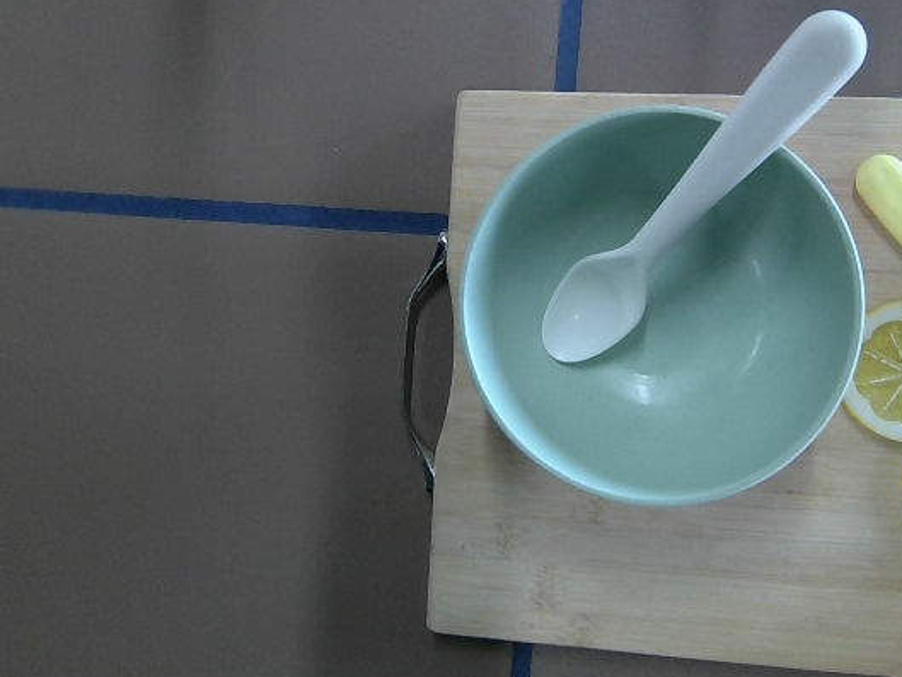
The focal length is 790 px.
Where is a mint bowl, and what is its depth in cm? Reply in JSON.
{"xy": [664, 304], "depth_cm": 31.9}
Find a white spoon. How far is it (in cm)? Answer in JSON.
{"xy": [703, 195], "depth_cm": 27.2}
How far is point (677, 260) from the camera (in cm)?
31.5
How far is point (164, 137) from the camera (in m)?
0.380
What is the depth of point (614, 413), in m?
0.310
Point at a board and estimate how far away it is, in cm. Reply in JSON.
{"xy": [669, 587], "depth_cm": 33.6}
